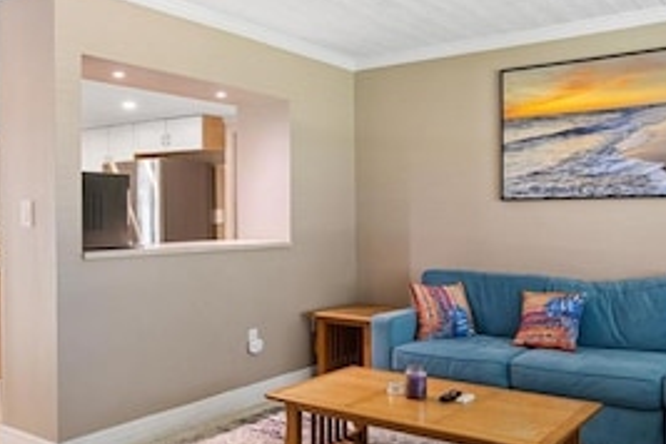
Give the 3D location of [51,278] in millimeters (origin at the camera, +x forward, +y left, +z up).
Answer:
(3217, 1374, -273)

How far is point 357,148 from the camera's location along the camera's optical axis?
5395mm

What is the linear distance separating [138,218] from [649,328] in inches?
140

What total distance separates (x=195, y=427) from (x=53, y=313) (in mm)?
1141

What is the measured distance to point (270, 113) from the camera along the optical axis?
4.83 meters

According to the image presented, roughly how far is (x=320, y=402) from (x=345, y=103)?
2.88m

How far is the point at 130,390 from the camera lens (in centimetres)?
359

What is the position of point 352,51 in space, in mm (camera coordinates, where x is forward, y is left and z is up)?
(5117, -117, 1245)

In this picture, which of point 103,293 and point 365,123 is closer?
point 103,293

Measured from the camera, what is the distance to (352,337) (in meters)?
5.05

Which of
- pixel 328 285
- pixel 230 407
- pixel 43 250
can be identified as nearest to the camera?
pixel 43 250

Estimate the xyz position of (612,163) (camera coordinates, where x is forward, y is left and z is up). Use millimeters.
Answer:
(4413, -1672, 352)

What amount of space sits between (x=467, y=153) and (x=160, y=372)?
2.55 m

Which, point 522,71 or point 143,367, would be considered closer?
point 143,367

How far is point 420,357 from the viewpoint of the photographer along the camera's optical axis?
4001 millimetres

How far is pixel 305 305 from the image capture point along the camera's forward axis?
16.1 feet

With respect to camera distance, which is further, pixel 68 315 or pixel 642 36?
pixel 642 36

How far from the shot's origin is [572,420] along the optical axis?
2.84 m

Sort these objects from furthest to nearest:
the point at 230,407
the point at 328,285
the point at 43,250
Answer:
the point at 328,285 > the point at 230,407 > the point at 43,250

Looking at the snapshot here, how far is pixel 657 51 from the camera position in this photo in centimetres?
430

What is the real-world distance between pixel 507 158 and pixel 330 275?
4.91 feet

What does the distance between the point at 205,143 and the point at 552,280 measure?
323 cm

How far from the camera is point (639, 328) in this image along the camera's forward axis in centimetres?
401
